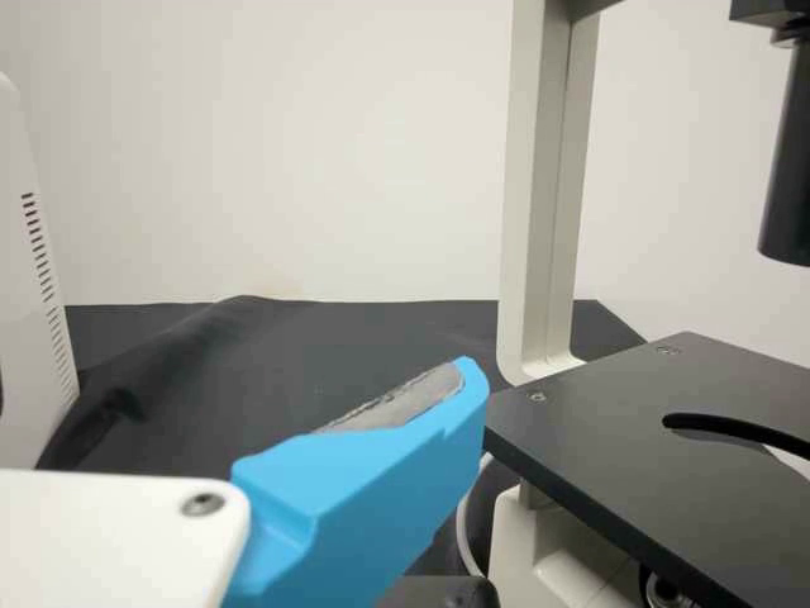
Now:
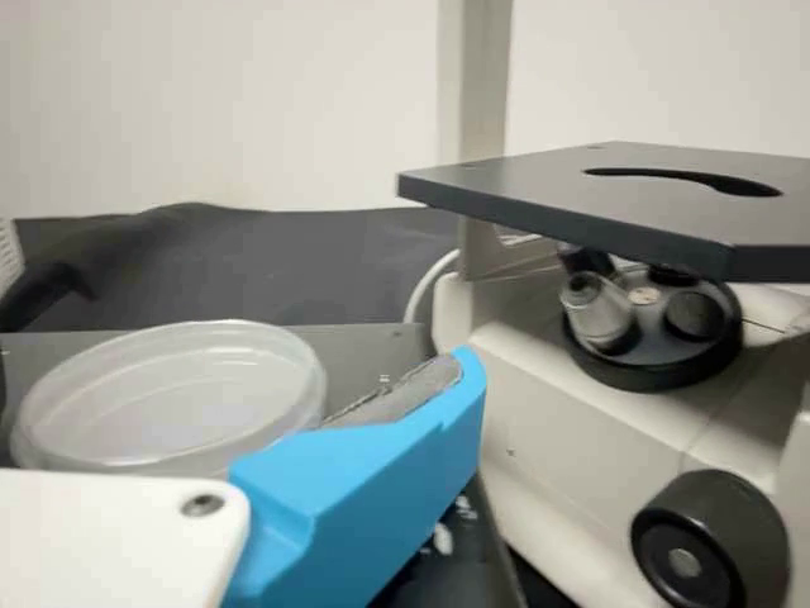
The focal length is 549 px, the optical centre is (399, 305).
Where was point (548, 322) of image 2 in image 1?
[620, 563]
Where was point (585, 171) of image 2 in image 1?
[664, 421]
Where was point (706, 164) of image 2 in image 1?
[791, 411]
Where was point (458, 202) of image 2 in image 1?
[534, 471]
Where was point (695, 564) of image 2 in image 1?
out of view
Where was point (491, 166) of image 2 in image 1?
[561, 398]
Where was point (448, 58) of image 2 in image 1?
[516, 274]
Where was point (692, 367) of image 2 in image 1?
out of view
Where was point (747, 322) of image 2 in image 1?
out of view
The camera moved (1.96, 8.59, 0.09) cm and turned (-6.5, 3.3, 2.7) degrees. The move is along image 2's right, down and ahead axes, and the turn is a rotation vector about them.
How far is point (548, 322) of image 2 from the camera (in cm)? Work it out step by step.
Match in image 1: (620, 563)
Lens distortion: small
With the camera's turn undone = (620, 563) rotated by (6.5, -3.3, -2.7) degrees = (585, 477)
Disparity in y = 477 - 322 = 155 px
Pixels from centre = 477 - 305 = 172 px
Depth = (focal length × move down - pixels from centre × move ahead) / disparity = (549 × 8.59 - 172 × 0.09) / 155 = (4715.91 - 15.48) / 155 = 4700.43 / 155 = 30.3 cm
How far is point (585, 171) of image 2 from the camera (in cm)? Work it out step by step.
Match in image 1: (664, 421)
Lens distortion: small
With the camera's turn undone = (664, 421) rotated by (6.5, -3.3, -2.7) degrees = (626, 344)
Disparity in y = 344 - 171 = 173 px
Pixels from centre = 344 - 305 = 39 px
Depth = (focal length × move down - pixels from centre × move ahead) / disparity = (549 × 8.59 - 39 × 0.09) / 173 = (4715.91 - 3.51) / 173 = 4712.4 / 173 = 27.2 cm
